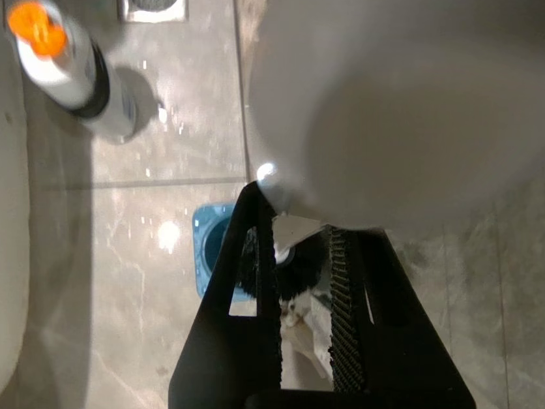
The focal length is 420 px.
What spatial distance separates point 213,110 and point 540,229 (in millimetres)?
523

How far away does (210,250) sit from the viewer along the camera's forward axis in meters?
0.436

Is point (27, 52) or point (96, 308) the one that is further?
point (96, 308)

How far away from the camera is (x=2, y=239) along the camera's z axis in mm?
505

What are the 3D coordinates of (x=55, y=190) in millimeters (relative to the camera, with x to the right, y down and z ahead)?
(-313, -21, 590)

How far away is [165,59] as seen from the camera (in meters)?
0.613

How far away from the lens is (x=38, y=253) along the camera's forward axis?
0.583 m

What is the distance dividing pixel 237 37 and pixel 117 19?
17.9 cm

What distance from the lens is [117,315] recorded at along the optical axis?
58.8cm

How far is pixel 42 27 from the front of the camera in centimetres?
33.2

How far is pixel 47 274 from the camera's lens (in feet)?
1.914

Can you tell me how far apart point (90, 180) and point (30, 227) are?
0.109 m

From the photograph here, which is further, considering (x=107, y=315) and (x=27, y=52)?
(x=107, y=315)

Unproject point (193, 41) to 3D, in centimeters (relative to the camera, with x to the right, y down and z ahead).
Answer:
(-11.8, -24.0, 61.8)

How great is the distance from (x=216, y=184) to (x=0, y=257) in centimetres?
29.0

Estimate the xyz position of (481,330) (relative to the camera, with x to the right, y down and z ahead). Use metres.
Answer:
(0.309, 0.187, 0.627)

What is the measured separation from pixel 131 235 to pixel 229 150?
0.187 metres

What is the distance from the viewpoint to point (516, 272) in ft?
2.091

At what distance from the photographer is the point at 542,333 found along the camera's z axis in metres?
0.633

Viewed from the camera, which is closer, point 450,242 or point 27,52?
point 27,52

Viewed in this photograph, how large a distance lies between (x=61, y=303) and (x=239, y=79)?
16.22 inches
